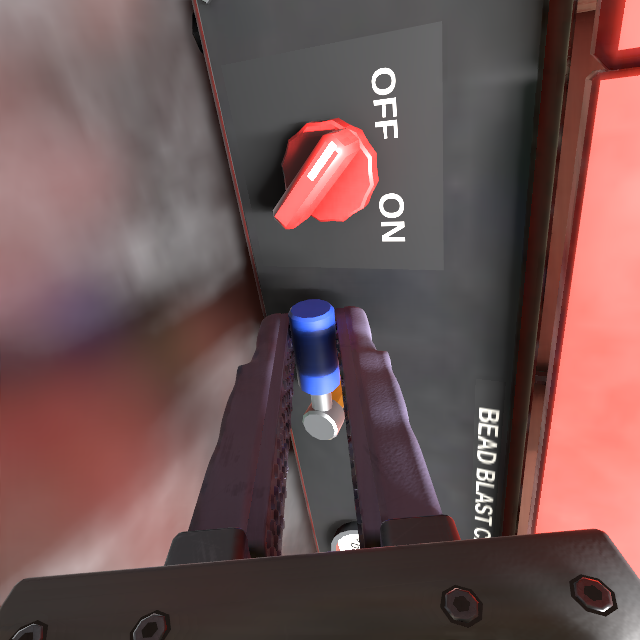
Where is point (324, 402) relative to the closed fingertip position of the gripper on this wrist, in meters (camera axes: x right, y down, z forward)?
(0.004, 0.028, -0.003)

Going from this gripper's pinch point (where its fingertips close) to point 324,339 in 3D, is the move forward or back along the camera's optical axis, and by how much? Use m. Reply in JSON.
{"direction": "back", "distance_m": 0.020}

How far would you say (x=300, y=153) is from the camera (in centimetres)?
14.6

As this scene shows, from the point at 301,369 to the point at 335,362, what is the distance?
0.49 inches

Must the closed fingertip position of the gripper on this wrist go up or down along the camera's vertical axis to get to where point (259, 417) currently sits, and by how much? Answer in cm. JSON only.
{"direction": "down", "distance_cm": 2.0}

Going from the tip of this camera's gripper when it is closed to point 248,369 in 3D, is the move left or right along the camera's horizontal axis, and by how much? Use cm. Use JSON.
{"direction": "left", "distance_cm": 1.9}

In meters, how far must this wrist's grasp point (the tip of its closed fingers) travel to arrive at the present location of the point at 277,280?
0.033

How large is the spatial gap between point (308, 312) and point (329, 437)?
2.14 inches

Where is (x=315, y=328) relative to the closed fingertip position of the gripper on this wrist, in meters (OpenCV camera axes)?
(0.000, -0.001, -0.024)

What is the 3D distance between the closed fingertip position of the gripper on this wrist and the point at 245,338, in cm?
5.3

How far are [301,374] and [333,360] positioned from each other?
0.013 meters

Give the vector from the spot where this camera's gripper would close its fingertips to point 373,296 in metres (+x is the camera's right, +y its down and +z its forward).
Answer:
(0.023, -0.013, 0.005)

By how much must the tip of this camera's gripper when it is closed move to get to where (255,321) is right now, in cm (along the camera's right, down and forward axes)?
(-3.0, -0.3, 4.7)

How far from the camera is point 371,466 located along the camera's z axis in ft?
0.287

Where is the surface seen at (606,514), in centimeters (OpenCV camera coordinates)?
(10.3, 7.0, 15.6)

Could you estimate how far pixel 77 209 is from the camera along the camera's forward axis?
0.125 metres

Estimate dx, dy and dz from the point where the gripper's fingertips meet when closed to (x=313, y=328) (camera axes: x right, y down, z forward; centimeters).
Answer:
(0.0, -0.1, -2.4)

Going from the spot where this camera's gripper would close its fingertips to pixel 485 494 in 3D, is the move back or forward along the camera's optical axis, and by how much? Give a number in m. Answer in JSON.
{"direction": "forward", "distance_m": 0.032}

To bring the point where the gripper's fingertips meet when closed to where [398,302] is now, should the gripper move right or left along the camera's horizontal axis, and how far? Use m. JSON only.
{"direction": "right", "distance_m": 0.033}

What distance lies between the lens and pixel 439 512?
0.075 meters
